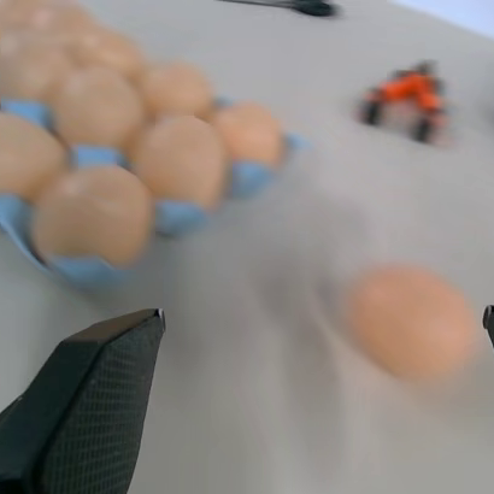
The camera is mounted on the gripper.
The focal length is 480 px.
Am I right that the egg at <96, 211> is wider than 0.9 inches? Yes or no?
yes
